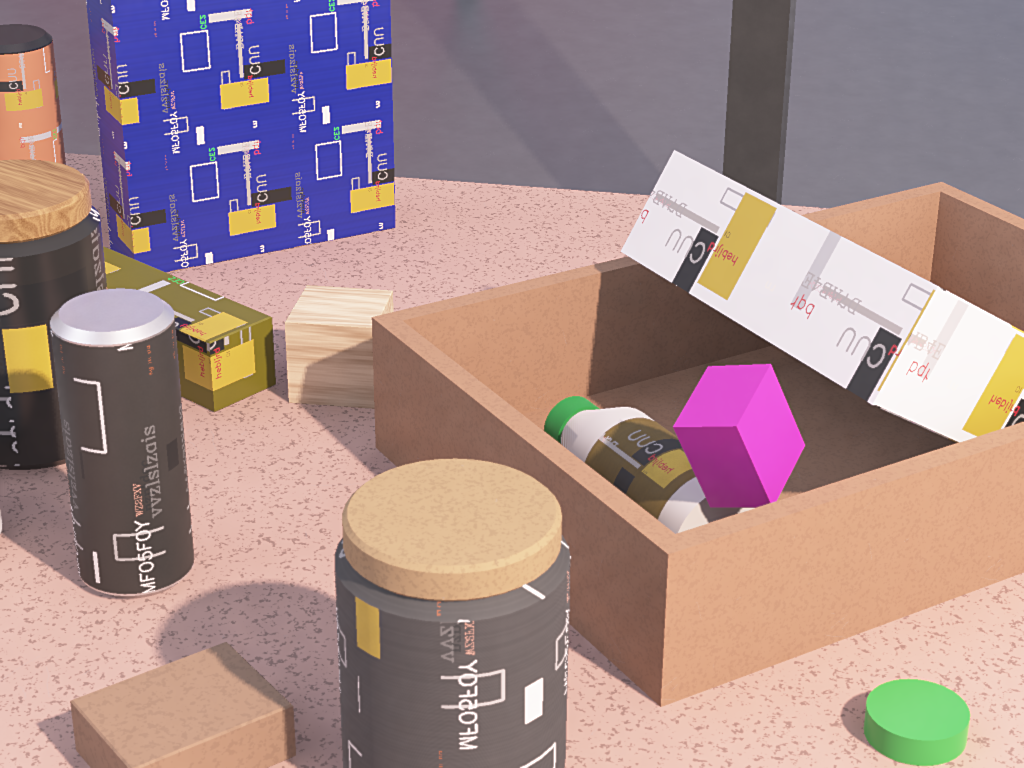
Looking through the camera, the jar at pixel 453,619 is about sixty-eight centimetres away.
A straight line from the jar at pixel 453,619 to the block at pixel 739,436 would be eighteen centimetres long.
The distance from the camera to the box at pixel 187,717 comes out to seventy-five centimetres.
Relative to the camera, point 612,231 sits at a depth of one hundred twenty-six centimetres.
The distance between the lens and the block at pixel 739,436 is eighty-one centimetres.
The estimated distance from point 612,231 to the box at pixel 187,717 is sixty centimetres.
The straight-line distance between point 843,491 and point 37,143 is sixty-two centimetres.
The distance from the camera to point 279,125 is one hundred nineteen centimetres.
